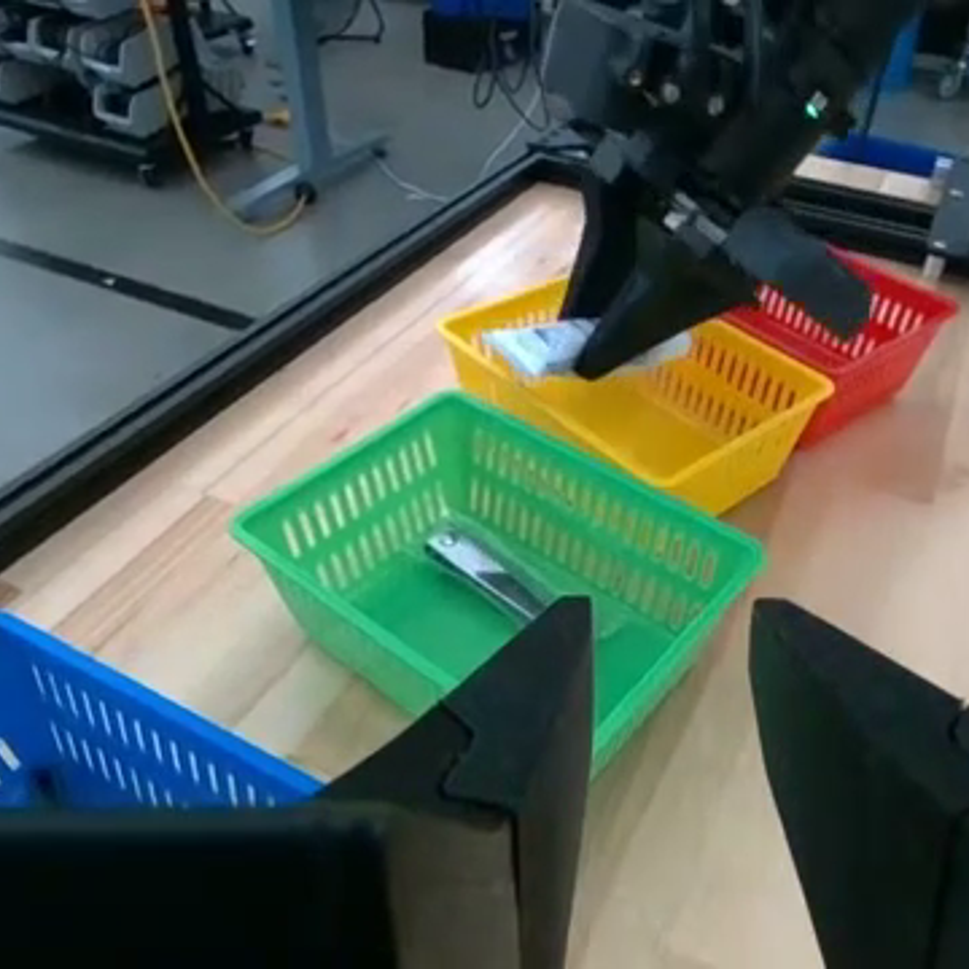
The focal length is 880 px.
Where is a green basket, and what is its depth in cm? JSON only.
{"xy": [461, 467], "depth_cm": 37.1}
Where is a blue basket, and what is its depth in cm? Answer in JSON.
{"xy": [6, 725], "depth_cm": 26.3}
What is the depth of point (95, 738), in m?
0.253
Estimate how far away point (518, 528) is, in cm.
36.9
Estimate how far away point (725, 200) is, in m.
0.325
